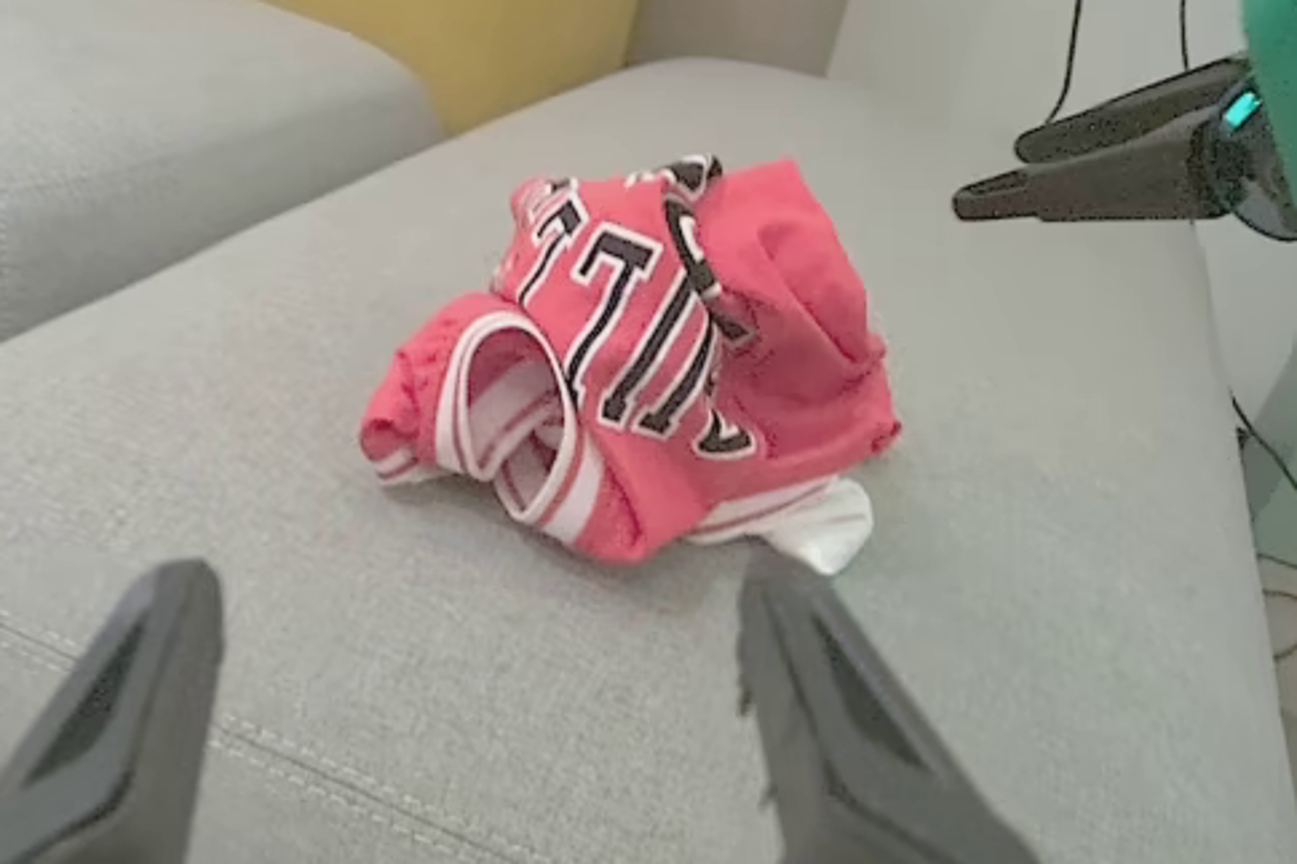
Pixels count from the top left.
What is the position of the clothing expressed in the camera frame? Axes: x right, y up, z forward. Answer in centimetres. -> [4.2, 1.7, 41.1]
